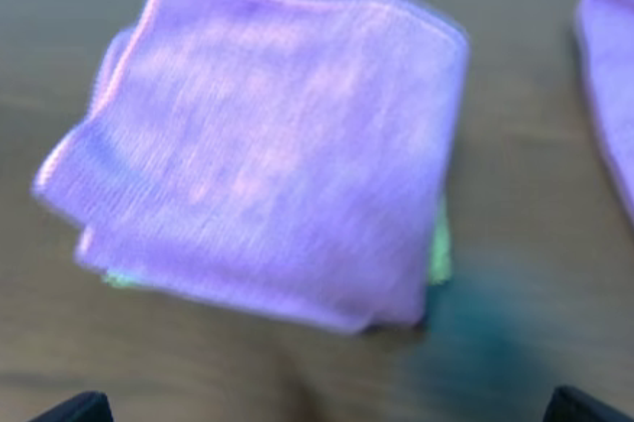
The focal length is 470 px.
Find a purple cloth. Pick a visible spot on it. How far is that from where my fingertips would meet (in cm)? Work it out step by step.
Where the fingertips would meet: at (312, 412), depth ≈ 9.5 cm
Purple cloth: at (243, 174), depth ≈ 18.0 cm
Forward = object depth - fingertip depth = 18.0 - 9.5 = 8.5 cm
Right of the fingertips ≈ -2.7 cm
Down from the fingertips ≈ -6.2 cm
Distance = √(forward² + right² + down²) = √(8.5² + (-2.7)² + (-6.2)²) = 10.9 cm
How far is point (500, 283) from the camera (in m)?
0.230
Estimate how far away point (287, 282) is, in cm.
17.6
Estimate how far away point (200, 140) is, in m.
0.187
